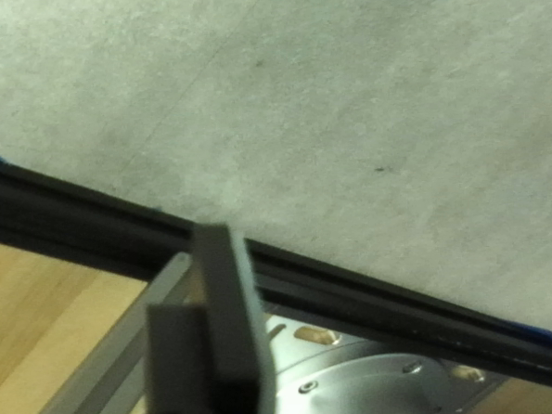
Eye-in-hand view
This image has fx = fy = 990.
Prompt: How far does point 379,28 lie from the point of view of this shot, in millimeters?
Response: approximately 344mm

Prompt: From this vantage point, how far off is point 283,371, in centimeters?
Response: approximately 48.1cm

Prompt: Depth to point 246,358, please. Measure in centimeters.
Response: approximately 11.4cm

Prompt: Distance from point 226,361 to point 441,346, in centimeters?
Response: approximately 39.4cm

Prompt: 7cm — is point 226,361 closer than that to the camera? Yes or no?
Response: no

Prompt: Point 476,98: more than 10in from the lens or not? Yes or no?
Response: yes

